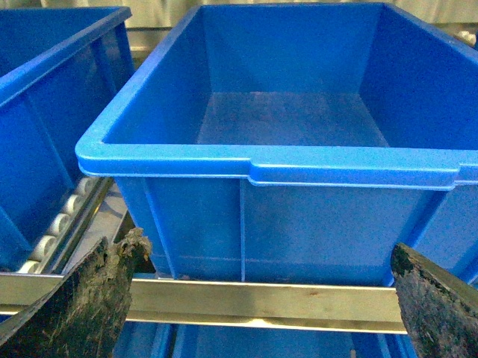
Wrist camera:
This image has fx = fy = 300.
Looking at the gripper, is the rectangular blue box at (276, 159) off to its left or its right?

Right

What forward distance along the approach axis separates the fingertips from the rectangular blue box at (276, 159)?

80 mm

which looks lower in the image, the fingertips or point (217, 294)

Point (217, 294)

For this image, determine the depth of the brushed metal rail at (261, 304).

276 mm

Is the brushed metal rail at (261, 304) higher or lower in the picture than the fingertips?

Lower

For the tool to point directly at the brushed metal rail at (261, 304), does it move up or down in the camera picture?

Down

